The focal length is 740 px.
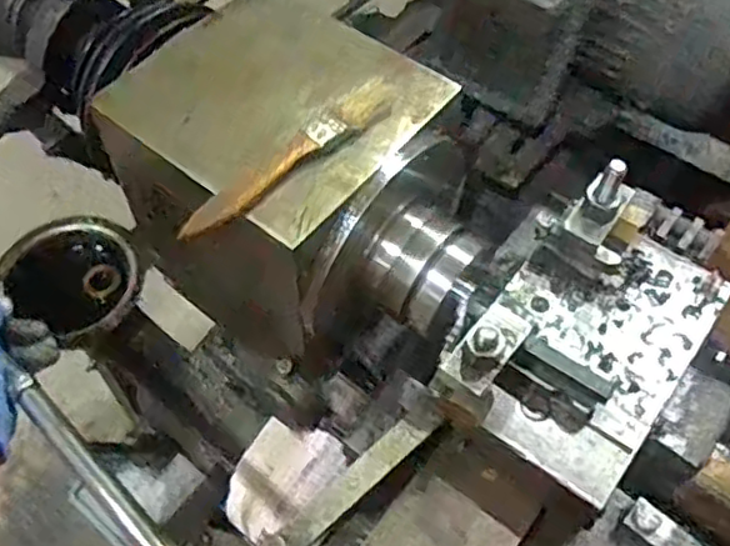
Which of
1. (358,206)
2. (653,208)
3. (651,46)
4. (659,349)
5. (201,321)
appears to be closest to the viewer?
(358,206)

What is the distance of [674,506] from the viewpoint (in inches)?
20.50

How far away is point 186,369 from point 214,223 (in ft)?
1.058

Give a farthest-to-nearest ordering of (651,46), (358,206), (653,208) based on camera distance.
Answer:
1. (651,46)
2. (653,208)
3. (358,206)

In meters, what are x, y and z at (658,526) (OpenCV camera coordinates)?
(0.167, 0.144, 0.449)

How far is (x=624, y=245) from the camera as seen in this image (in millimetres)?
498

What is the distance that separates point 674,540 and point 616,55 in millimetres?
366

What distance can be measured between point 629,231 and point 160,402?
0.431m

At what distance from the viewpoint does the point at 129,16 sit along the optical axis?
550 mm

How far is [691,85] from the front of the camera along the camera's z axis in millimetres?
608

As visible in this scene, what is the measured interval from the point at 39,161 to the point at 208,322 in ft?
0.669

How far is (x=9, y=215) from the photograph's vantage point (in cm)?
61.0

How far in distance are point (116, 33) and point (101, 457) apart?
0.359m

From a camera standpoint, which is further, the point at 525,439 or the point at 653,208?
the point at 653,208

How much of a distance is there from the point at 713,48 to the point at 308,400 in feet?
1.361

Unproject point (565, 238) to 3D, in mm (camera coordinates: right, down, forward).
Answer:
(130, -24, 487)

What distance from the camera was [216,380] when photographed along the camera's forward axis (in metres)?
0.678

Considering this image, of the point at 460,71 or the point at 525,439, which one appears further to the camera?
the point at 460,71

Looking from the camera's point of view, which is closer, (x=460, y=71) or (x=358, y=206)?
(x=358, y=206)

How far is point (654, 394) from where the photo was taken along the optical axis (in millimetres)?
450

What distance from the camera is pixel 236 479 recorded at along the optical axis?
0.631 m

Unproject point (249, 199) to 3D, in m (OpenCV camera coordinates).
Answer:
(-0.063, -0.040, 0.393)

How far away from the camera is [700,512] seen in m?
0.510
